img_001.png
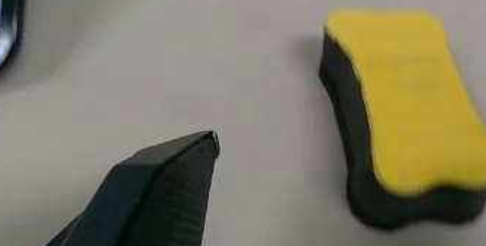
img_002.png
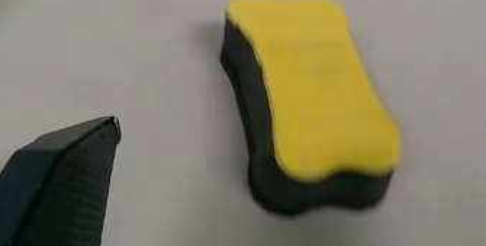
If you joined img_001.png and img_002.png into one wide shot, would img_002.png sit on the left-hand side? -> No
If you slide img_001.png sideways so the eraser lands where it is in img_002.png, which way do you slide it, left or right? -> Left
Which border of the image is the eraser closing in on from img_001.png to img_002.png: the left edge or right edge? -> Left edge
